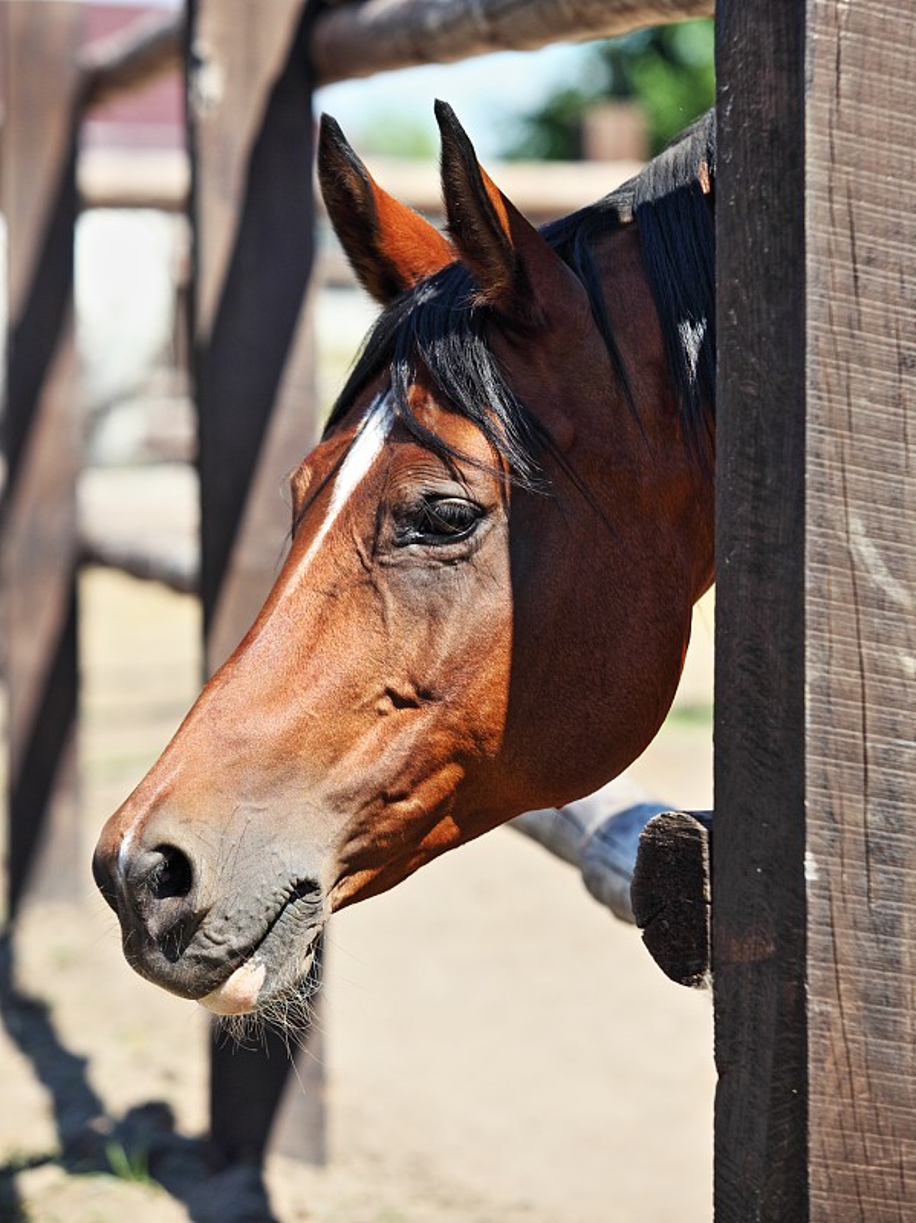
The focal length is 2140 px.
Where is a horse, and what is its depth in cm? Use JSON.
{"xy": [448, 567], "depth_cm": 150.6}
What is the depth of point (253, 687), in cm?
147.7
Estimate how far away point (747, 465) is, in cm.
123.5
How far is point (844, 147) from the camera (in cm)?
118.6
